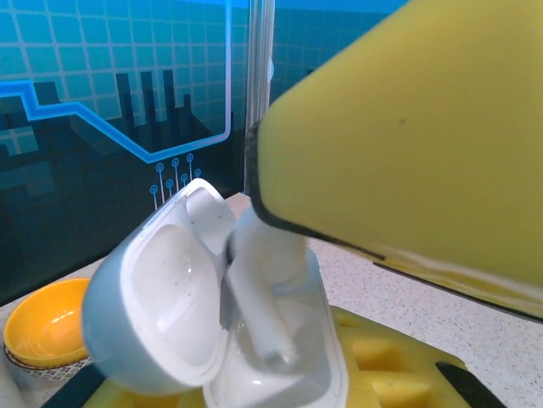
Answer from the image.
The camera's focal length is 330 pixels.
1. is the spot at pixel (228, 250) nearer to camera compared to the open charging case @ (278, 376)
Nope
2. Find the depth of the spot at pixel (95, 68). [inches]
~18.6 inches
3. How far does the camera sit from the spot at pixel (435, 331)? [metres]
~0.473 metres
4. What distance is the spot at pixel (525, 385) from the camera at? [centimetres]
~40.8 centimetres
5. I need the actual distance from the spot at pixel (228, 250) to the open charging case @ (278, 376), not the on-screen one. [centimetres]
~3.4 centimetres
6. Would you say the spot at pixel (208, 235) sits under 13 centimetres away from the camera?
Yep
